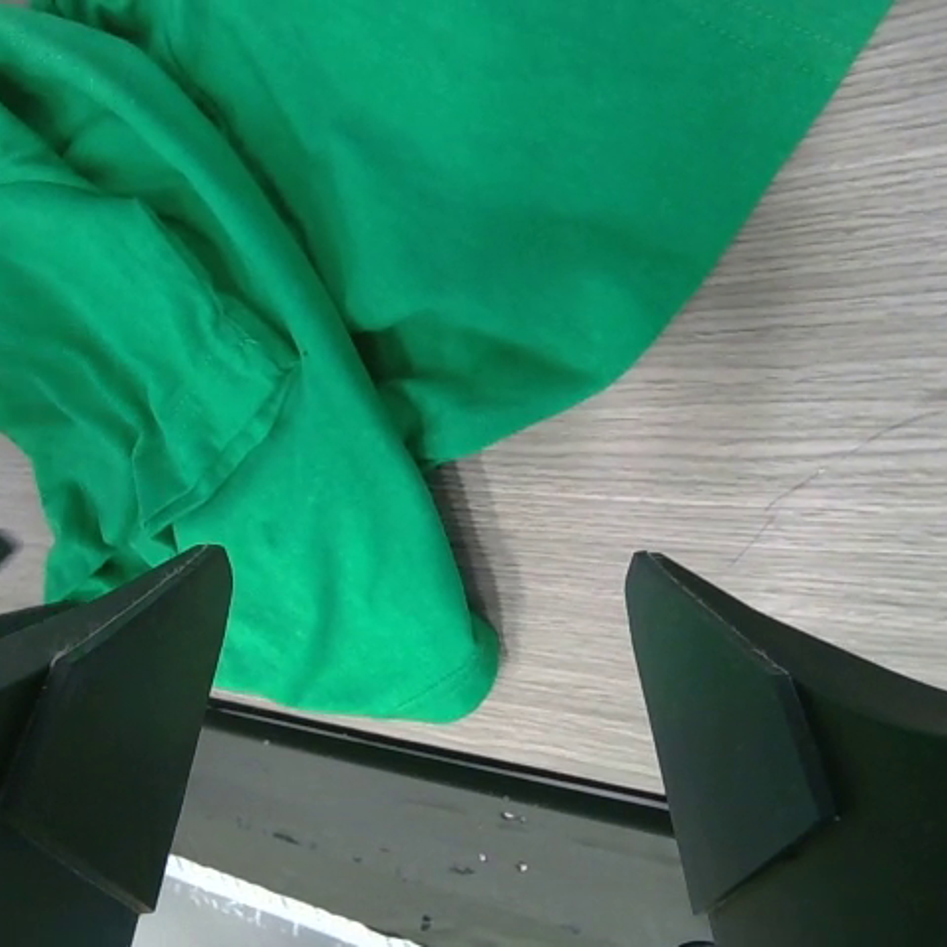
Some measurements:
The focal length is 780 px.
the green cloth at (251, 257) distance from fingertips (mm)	114
